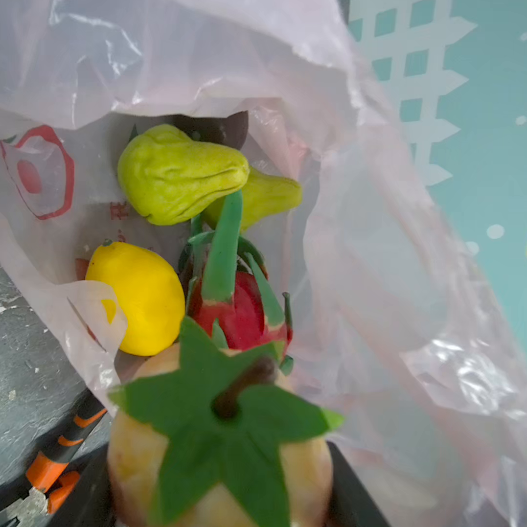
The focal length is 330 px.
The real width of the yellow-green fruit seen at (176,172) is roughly 2.7 inches.
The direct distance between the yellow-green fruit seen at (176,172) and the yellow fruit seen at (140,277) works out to 2.7 inches.
